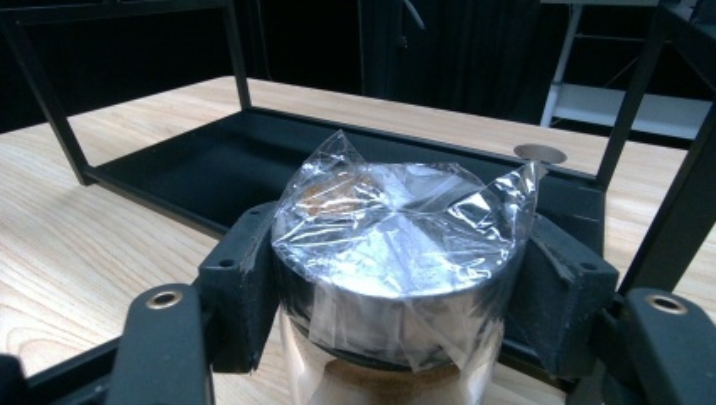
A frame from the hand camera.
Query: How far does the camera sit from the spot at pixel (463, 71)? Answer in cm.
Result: Maybe 120.8 cm.
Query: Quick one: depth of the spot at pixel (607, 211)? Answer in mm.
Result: Roughly 182 mm.
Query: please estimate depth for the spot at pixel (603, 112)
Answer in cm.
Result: Estimated at 105.4 cm.
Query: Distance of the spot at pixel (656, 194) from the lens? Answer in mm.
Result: Its depth is about 196 mm.
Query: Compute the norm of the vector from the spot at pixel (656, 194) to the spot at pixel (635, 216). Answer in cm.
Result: roughly 3.2 cm
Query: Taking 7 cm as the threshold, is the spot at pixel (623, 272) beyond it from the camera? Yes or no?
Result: yes
